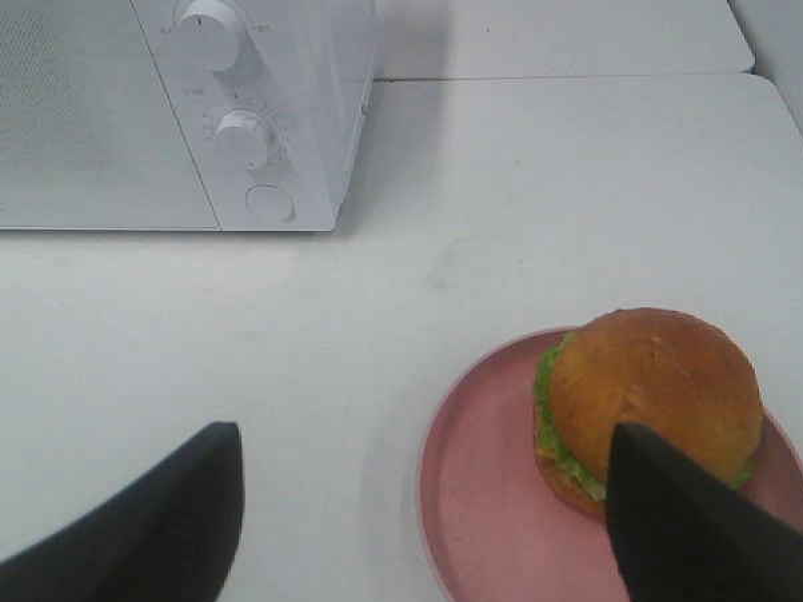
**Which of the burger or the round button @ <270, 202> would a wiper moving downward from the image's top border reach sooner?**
the round button

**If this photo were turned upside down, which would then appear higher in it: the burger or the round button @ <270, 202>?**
the burger

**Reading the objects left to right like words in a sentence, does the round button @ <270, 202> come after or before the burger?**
before

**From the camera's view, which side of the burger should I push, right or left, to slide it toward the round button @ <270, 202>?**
right

